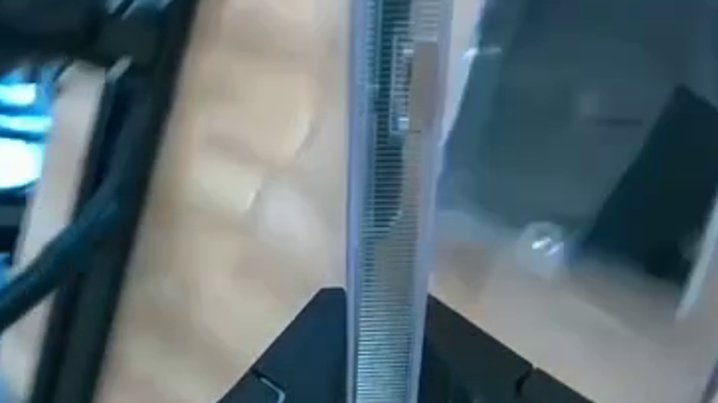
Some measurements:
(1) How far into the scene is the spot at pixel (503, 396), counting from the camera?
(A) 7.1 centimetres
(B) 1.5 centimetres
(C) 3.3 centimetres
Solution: (A)
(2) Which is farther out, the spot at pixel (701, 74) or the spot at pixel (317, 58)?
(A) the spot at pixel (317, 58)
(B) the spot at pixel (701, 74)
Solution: (A)
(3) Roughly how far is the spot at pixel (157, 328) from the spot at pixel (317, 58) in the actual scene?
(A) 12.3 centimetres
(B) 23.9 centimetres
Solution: (B)
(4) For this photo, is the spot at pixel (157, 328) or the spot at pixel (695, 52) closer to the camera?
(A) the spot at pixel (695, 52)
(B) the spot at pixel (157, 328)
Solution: (A)
